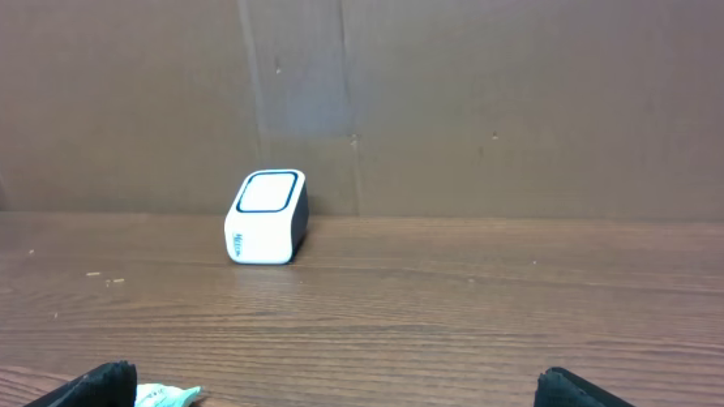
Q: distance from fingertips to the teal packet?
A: 289 millimetres
